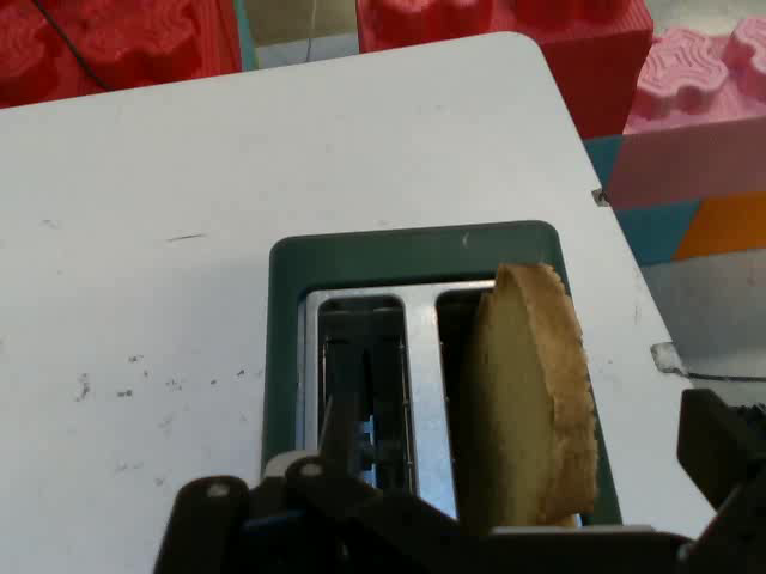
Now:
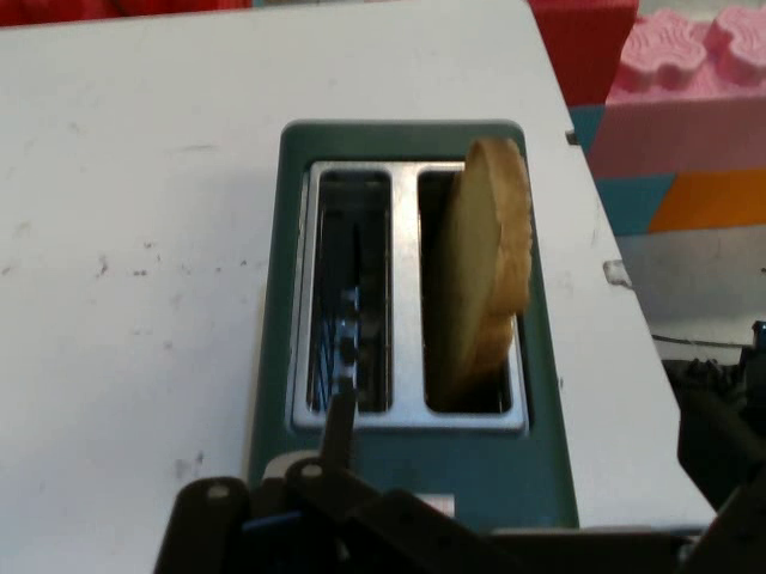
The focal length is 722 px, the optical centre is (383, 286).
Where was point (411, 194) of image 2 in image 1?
[429, 320]
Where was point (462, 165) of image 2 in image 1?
[489, 285]
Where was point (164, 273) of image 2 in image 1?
[152, 390]
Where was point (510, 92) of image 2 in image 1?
[526, 148]
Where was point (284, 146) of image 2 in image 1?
[274, 267]
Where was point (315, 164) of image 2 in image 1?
[312, 294]
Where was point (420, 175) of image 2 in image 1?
[439, 297]
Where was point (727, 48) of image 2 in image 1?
[749, 63]
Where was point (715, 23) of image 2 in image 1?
[733, 36]
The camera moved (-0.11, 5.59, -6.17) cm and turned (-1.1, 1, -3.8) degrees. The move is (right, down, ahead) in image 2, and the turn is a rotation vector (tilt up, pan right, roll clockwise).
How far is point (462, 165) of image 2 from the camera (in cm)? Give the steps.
Match in image 1: (489, 285)
Lens distortion: small
Corrected for the turn = (489, 285) rotated by (1.1, -1, 3.8) degrees = (476, 278)
Parallax in y = 278 - 165 = 113 px
Pixels from centre = 278 - 286 = -8 px
Depth = (focal length * move down - pixels from centre * move ahead) / parallax = (722 * 5.59 - (-8) * (-6.17)) / 113 = (4035.98 - 49.36) / 113 = 3986.62 / 113 = 35.3 cm
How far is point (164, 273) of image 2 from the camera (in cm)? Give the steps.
Match in image 1: (152, 390)
Lens distortion: small
Corrected for the turn = (152, 390) rotated by (1.1, -1, 3.8) degrees = (133, 360)
Parallax in y = 360 - 273 = 87 px
Pixels from centre = 360 - 286 = 74 px
Depth = (focal length * move down - pixels from centre * move ahead) / parallax = (722 * 5.59 - 74 * (-6.17)) / 87 = (4035.98 - (-456.58)) / 87 = 4492.56 / 87 = 51.6 cm
